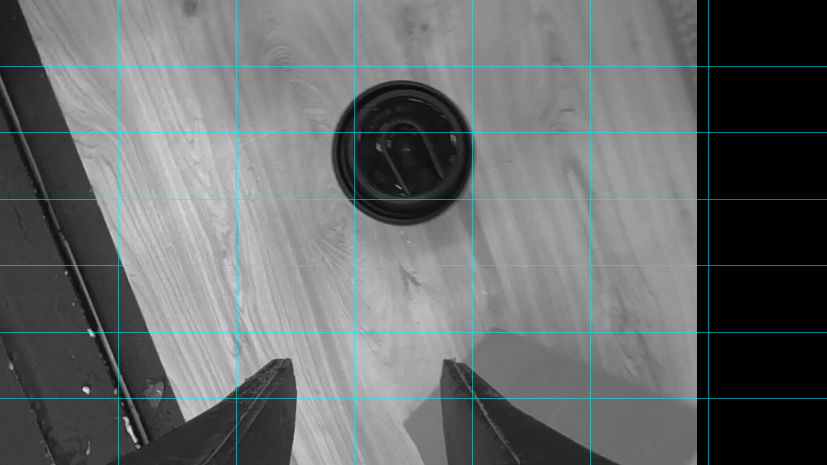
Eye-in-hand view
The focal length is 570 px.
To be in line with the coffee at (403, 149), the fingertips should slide two centimetres right.
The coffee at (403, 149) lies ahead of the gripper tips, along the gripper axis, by twenty-one centimetres.
